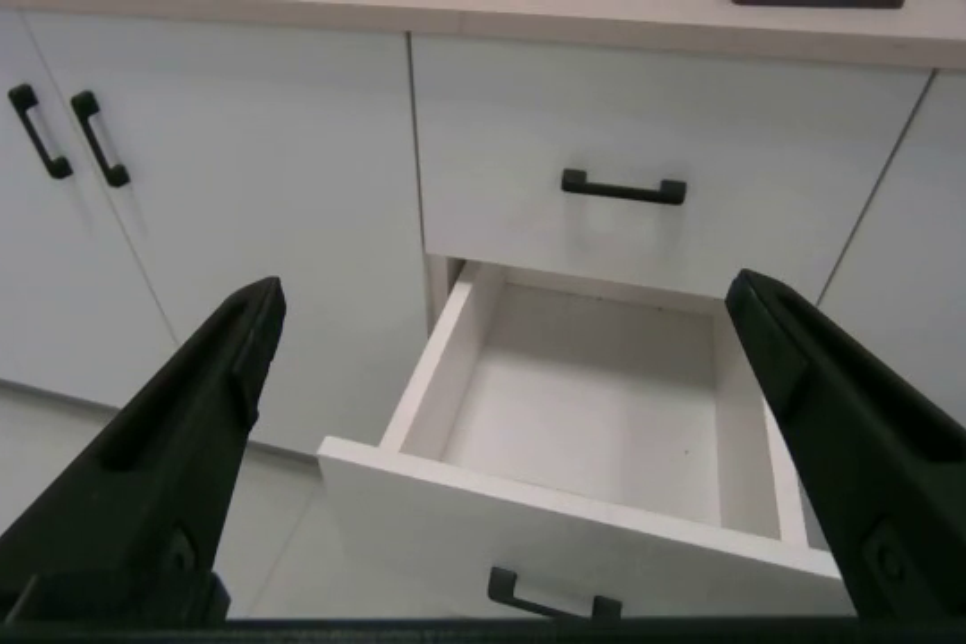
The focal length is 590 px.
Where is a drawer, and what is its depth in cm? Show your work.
Pixel: (775, 133)
Opposite edges: (418, 155), (871, 186)
Size in the image = √((871 - 418)² + (186 - 155)²) = 454 px
Physical size ≈ 37.2 cm
Distance from the camera = focal length × physical size / size in the image = 590 × 37.2 / 454 = 48.3 cm
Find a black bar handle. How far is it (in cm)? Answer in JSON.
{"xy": [503, 578], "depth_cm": 45.6}
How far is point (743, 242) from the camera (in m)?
0.513
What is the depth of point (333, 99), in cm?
52.1
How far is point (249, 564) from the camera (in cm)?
88.9
